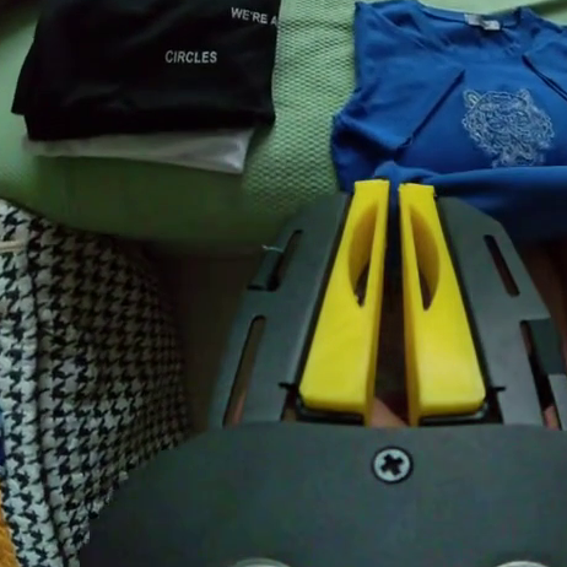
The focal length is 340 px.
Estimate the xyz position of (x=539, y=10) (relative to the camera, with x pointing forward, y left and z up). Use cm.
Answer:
(35.0, -42.4, 47.4)

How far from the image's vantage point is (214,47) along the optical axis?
0.327m

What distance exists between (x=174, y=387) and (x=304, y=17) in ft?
2.530

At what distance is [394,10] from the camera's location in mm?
367

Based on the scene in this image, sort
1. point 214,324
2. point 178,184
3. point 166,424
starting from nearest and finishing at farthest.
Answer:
point 178,184, point 166,424, point 214,324

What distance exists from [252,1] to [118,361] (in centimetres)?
57.3

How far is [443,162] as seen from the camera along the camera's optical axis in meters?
0.357

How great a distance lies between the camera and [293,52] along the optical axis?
0.388 metres

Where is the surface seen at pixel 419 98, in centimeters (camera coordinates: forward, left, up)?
(36.0, -16.1, 22.9)

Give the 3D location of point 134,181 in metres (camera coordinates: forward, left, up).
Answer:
(0.398, 0.186, 0.112)

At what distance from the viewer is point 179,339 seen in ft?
2.856

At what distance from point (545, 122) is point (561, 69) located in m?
0.138

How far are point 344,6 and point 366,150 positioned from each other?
0.242m

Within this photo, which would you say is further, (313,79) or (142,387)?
(142,387)

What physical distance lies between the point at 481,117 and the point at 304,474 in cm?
44.8

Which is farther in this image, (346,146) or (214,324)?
(214,324)

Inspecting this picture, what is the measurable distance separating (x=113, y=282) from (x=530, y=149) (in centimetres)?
66.3

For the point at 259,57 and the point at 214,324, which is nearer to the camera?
the point at 259,57

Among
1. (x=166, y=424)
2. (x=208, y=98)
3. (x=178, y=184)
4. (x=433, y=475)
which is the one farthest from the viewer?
(x=166, y=424)

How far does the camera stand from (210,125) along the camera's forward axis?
0.361m

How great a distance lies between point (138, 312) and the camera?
62.6 cm

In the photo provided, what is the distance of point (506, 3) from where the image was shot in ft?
1.187

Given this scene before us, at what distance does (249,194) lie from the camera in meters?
0.399
